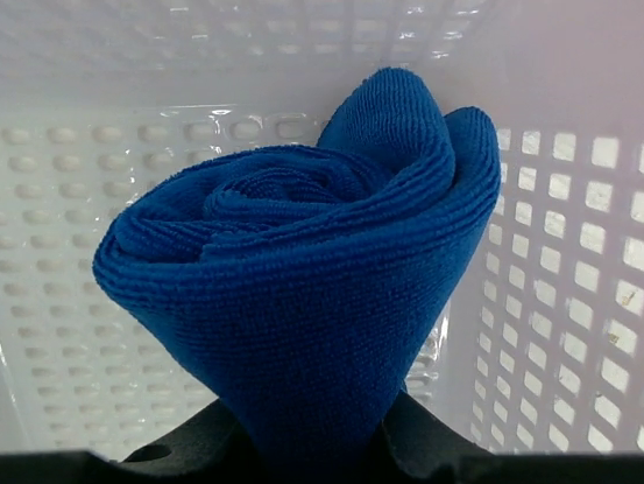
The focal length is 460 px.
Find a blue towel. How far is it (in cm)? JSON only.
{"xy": [291, 272], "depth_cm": 6.5}
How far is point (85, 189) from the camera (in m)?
0.165
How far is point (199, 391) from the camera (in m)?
0.199
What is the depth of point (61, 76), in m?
0.150
